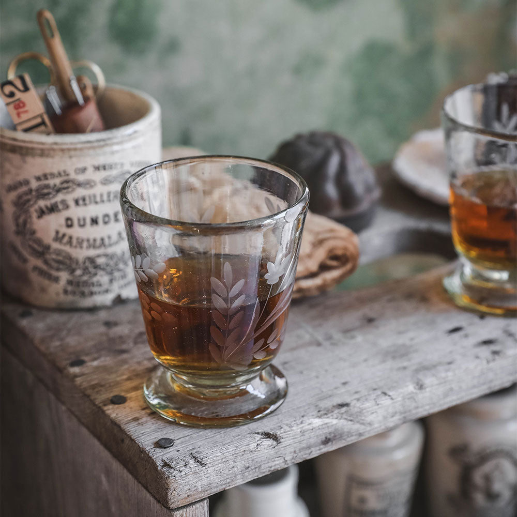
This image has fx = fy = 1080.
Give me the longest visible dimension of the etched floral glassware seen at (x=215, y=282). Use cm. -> 11.8 cm
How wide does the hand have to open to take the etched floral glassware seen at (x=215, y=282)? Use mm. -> 68 mm
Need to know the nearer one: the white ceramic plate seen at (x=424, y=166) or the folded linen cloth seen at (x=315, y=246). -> the folded linen cloth
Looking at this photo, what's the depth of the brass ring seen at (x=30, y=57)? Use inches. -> 22.4 in
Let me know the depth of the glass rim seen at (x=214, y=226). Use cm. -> 44.1 cm
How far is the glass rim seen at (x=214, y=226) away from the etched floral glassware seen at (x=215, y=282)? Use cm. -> 2.7 cm
